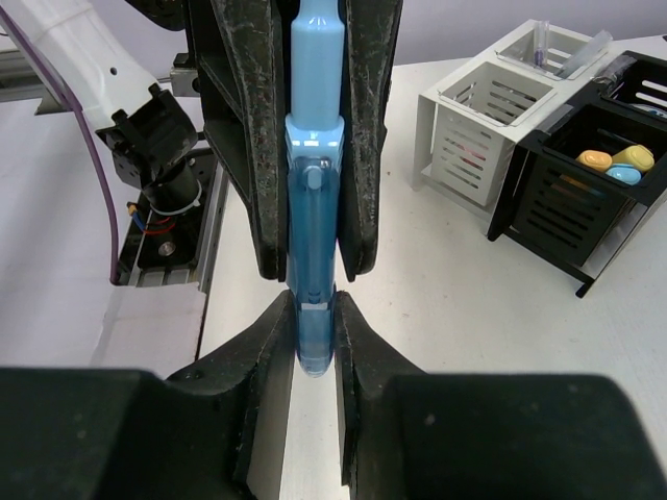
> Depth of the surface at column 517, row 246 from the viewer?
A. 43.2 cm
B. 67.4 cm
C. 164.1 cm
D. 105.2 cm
A
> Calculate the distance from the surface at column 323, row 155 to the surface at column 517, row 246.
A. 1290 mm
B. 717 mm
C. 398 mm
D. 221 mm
C
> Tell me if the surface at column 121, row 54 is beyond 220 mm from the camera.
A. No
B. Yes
B
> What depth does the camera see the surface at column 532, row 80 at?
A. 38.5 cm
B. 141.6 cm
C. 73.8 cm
A
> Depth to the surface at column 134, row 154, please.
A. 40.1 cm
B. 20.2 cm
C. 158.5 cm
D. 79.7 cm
A
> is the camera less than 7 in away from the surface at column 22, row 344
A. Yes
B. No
B
